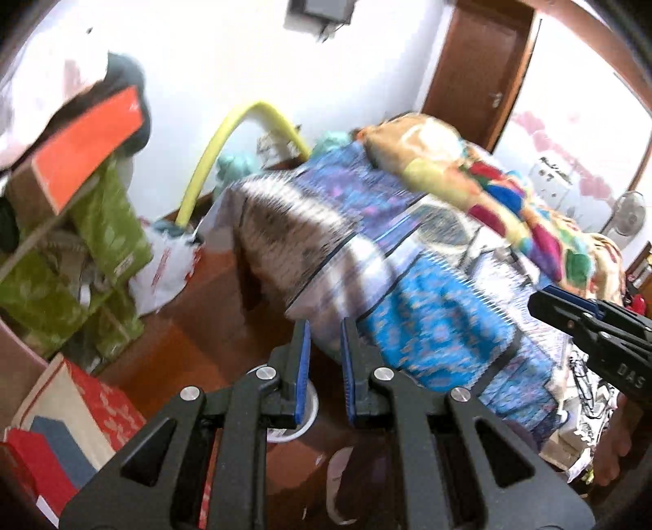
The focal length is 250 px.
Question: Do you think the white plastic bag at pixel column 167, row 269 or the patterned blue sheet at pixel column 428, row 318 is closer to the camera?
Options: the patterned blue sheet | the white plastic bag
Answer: the patterned blue sheet

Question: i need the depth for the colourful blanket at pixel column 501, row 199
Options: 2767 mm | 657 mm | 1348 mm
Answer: 657 mm

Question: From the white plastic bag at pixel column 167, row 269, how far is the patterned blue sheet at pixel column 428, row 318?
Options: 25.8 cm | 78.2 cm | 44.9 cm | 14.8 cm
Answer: 78.2 cm

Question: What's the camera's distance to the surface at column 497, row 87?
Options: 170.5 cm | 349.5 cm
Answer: 170.5 cm

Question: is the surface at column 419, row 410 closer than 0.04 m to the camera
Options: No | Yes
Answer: No

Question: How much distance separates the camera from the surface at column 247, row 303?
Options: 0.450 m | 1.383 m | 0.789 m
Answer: 0.789 m

